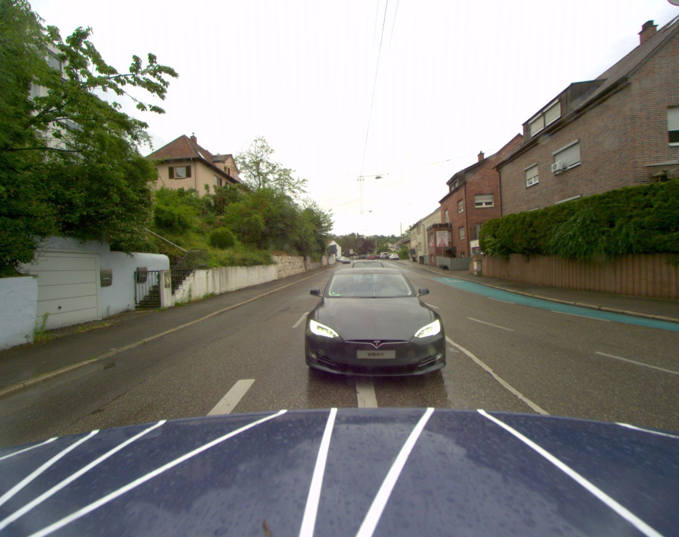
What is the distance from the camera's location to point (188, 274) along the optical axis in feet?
39.8

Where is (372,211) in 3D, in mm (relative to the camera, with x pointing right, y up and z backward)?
(4726, 8376, -42281)

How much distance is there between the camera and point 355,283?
209 inches

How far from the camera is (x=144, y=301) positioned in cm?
1107

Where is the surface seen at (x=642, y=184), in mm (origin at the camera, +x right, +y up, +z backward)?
(12523, 3459, -12010)

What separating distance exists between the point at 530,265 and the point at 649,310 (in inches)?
253

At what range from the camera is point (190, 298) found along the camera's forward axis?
12028 millimetres

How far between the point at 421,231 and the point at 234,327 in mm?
40915

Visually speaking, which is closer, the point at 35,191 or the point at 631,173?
the point at 35,191

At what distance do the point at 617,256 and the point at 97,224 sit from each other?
60.3ft

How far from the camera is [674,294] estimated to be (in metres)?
9.75

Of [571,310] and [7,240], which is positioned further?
[571,310]

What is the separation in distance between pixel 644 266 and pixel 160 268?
18.6 metres

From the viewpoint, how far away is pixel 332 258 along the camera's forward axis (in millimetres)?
69826

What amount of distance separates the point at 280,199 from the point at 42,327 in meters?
24.6

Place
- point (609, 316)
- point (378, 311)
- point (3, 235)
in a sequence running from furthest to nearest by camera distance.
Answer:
point (609, 316) > point (3, 235) > point (378, 311)

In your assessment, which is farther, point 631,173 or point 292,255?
point 292,255

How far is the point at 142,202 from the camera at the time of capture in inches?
372

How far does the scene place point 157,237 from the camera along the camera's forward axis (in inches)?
548

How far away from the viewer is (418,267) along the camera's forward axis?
36432 millimetres

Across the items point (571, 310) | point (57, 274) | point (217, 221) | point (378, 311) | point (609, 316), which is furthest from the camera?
point (217, 221)

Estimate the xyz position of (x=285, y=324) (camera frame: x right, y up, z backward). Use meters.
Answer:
(-1.55, -1.58, -8.05)

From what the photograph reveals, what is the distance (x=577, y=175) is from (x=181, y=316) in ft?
64.7
